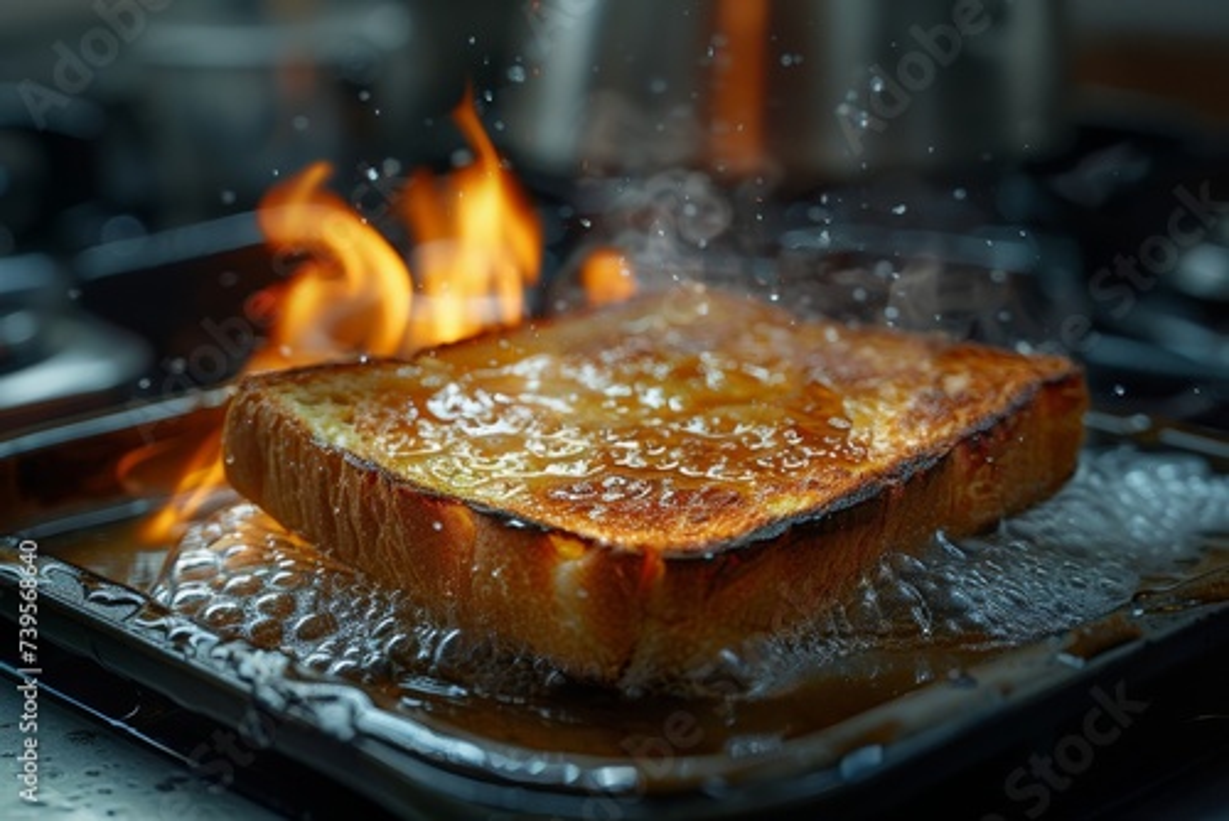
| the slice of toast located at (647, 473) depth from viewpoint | 42cm |
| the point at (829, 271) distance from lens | 56cm |
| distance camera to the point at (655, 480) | 41cm |
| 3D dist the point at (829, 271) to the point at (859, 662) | 17cm |
